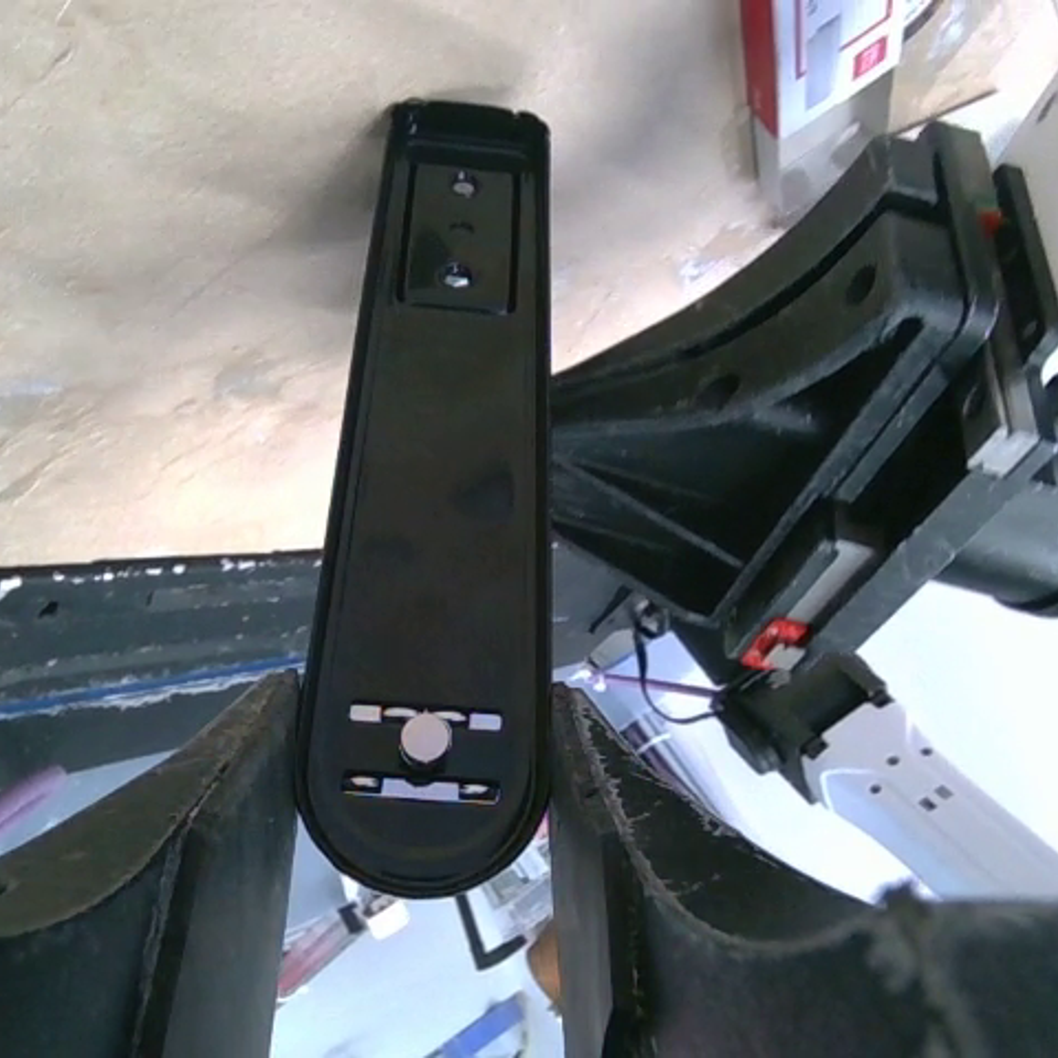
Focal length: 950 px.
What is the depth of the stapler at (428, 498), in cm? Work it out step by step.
Physical size ≈ 3.6 cm
Edges: (331, 498), (547, 498)
Size in pixels = 547 - 331 = 216 px
Distance from the camera = focal length * physical size / size in pixels = 950 * 3.6 / 216 = 15.8 cm
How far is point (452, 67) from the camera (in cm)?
19.6
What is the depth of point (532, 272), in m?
0.181
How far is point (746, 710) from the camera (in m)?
0.569
